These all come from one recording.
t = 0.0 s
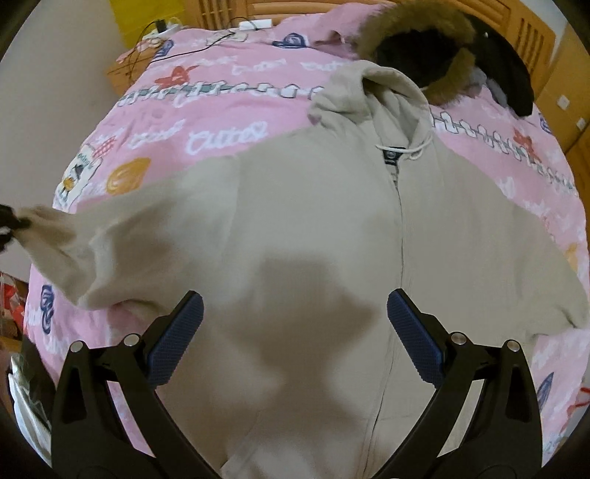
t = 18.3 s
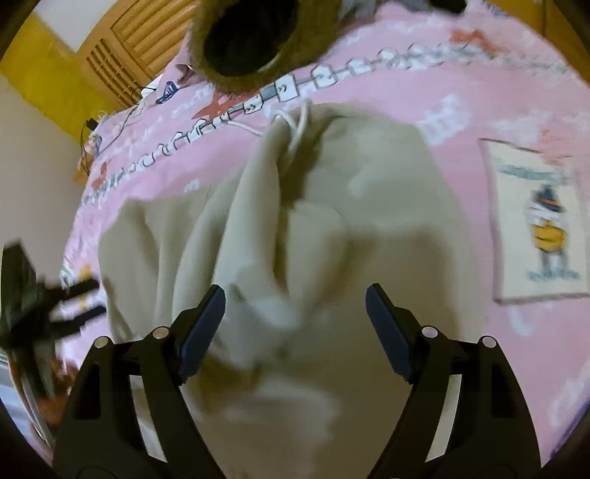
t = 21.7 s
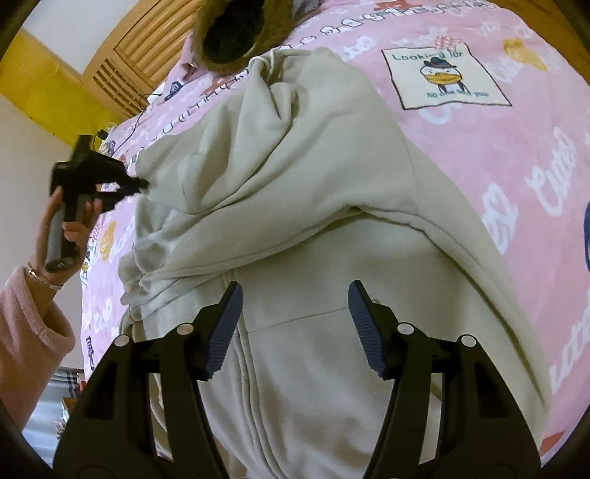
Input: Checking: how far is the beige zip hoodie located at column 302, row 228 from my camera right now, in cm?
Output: 19.6
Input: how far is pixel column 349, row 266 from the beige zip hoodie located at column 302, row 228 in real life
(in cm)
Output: 5.6
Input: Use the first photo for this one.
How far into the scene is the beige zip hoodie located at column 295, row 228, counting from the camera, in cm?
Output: 31.8
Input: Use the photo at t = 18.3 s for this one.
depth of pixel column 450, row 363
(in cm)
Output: 5.4
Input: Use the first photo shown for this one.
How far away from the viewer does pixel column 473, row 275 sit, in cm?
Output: 27.7
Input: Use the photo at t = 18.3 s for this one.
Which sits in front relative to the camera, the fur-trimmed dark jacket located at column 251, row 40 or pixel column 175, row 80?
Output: fur-trimmed dark jacket located at column 251, row 40
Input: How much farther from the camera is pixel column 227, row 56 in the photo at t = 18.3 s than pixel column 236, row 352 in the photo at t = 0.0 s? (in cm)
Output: 9.5
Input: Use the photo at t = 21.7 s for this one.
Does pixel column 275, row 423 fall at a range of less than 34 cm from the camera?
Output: yes
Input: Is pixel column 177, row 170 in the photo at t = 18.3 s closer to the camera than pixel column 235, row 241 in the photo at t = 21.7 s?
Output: no
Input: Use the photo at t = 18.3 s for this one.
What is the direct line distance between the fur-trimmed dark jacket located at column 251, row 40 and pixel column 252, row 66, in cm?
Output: 6.7
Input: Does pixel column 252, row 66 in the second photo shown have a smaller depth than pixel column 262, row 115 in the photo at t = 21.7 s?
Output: no
